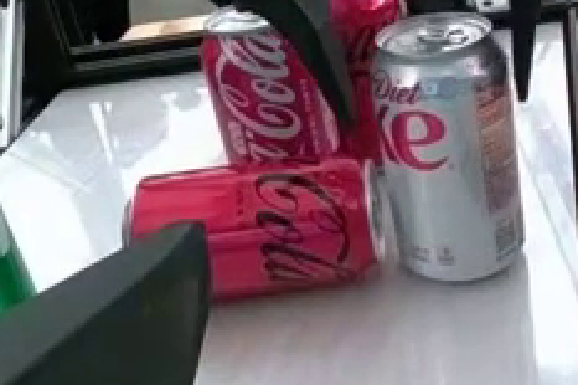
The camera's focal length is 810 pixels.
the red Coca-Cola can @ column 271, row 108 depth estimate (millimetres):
429
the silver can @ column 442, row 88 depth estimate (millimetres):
358
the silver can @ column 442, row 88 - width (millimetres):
62
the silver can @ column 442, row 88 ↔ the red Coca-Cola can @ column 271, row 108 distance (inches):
4.4
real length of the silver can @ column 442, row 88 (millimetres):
130
